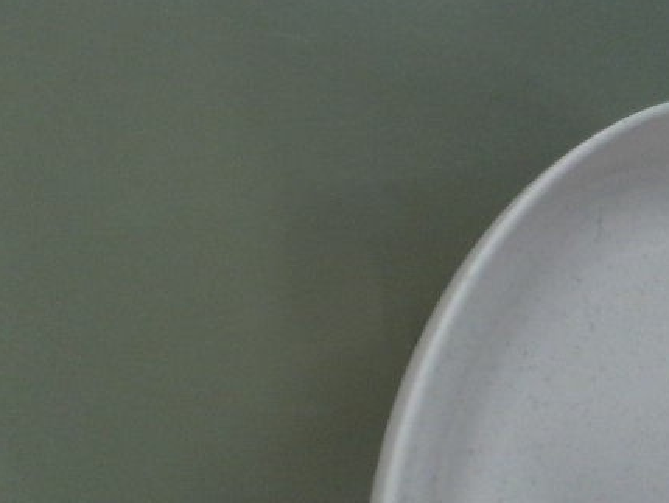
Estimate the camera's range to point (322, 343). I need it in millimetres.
214
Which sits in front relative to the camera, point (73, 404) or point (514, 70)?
point (73, 404)
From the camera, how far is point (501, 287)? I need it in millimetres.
178
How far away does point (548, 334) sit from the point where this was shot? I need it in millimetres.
192
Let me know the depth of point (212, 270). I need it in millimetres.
206
